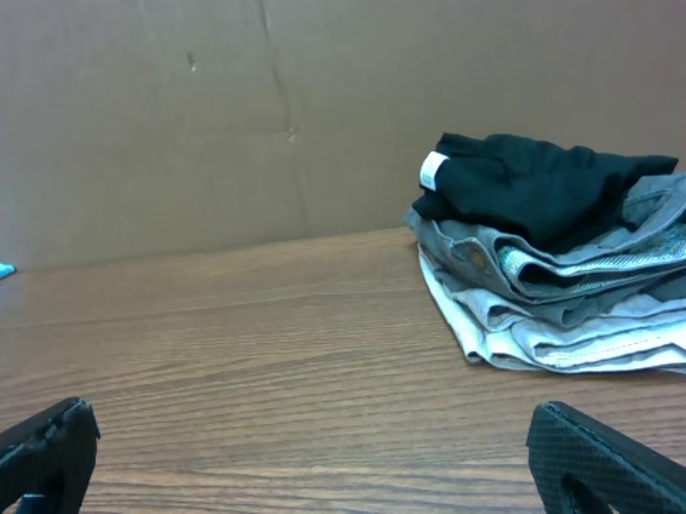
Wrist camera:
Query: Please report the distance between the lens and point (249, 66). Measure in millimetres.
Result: Around 556 mm
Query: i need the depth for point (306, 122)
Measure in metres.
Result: Around 0.584 m
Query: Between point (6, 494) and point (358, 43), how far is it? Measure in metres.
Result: Around 0.560 m
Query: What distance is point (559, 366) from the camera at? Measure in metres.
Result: Around 0.342 m
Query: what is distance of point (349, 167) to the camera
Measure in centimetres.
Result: Around 60.9 cm
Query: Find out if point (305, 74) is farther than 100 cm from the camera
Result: No
